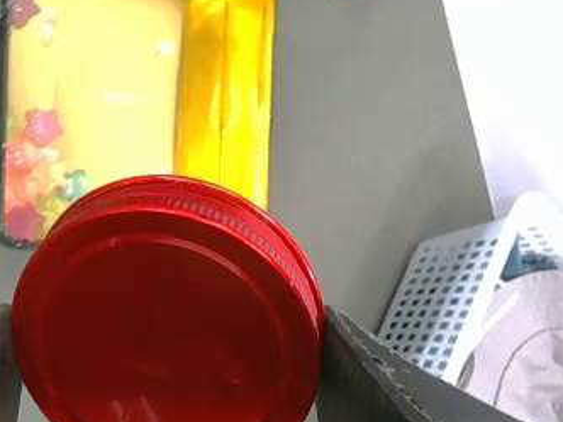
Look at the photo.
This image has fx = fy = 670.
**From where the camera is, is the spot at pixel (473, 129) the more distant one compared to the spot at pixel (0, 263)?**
Yes

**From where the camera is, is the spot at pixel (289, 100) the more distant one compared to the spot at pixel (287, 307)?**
Yes

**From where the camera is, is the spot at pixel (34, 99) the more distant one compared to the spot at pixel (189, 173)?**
No

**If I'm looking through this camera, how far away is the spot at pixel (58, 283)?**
About 11.9 centimetres

